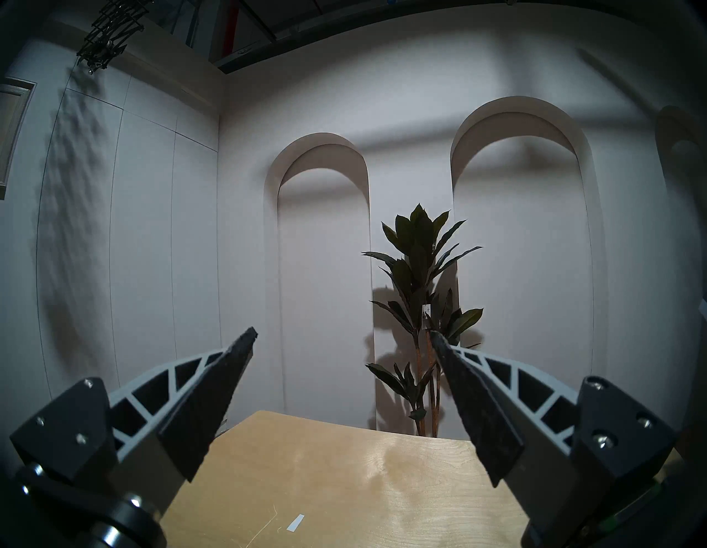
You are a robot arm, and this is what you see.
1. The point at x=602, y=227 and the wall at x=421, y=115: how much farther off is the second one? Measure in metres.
The wall at x=421, y=115 is 0.34 m farther back.
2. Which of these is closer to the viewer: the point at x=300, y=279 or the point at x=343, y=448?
The point at x=343, y=448 sits closer.
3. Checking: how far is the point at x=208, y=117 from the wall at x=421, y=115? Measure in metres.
roughly 1.60 m
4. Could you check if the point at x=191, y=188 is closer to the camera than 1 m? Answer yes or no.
no
